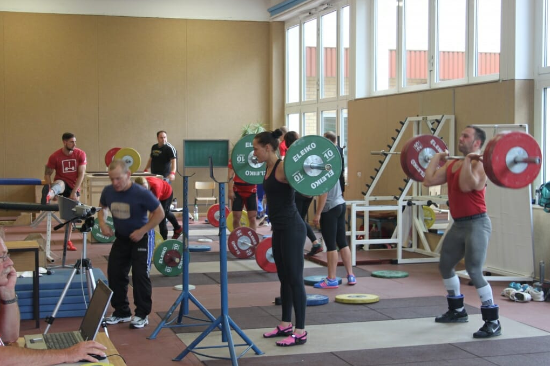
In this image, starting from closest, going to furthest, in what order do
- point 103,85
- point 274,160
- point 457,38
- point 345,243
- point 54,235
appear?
point 274,160 → point 345,243 → point 457,38 → point 54,235 → point 103,85

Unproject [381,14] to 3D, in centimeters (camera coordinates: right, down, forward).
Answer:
(156, -246, 963)

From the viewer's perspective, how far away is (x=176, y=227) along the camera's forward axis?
837cm

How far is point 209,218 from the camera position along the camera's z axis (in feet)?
32.0

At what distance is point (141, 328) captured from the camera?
185 inches

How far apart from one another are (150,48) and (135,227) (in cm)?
859

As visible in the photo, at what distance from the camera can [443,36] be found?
807cm

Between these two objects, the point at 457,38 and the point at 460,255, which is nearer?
the point at 460,255

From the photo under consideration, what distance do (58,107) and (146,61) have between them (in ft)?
6.11

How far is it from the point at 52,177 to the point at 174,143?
2350 mm

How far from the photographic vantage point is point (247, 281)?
6.45 meters

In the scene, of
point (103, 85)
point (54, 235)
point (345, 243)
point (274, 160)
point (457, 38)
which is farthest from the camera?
point (103, 85)

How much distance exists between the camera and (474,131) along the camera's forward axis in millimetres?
4406

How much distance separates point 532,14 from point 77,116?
27.4 feet

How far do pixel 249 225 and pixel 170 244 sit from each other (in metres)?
1.56

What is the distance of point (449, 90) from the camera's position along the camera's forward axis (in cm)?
767

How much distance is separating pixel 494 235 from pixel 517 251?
32 centimetres

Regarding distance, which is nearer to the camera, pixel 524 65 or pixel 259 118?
pixel 524 65

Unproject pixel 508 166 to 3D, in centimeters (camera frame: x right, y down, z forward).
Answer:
(146, -10, 413)

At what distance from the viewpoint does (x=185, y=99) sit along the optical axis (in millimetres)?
12859

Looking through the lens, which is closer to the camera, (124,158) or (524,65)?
(524,65)

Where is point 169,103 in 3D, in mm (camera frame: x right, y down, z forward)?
(-2040, -1538, 12766)

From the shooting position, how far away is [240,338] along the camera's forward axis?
14.5 feet
